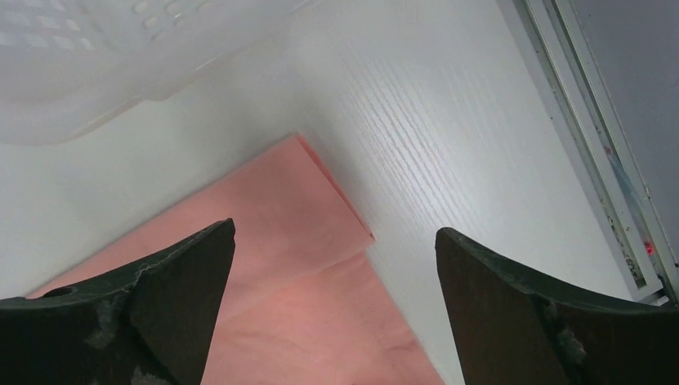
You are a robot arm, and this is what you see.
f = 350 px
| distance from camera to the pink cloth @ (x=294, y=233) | 9.6 inches |
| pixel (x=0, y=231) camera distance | 9.0 inches |
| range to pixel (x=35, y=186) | 8.9 inches |
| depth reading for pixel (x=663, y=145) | 9.4 inches |
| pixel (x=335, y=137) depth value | 9.1 inches |
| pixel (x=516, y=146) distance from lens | 9.5 inches |
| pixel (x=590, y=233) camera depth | 10.2 inches |
